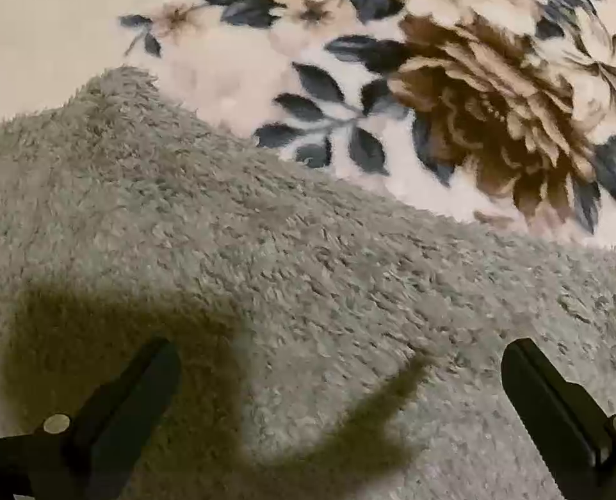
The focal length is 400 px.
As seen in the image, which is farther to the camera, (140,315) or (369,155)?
(369,155)

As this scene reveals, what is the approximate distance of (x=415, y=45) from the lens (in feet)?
0.68

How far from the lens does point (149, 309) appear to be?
13.8 centimetres

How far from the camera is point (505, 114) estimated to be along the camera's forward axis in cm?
20.7

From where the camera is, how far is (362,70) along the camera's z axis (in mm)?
199

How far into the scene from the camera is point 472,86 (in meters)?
0.21

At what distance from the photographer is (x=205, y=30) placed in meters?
0.19

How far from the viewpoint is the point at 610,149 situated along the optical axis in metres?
0.22

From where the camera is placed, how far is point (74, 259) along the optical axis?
138mm

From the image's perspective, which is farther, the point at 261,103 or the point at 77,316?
the point at 261,103

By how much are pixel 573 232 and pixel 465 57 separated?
0.426 feet

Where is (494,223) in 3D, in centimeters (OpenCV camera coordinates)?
(10.1, -1.4, 19.4)

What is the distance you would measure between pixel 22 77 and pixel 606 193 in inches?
15.28

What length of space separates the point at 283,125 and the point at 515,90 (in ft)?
0.50

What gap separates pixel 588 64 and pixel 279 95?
0.827 ft

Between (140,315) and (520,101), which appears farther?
(520,101)

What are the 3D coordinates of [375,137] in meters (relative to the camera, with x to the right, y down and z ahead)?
(0.034, -0.058, 0.193)

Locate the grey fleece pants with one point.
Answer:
[310,314]
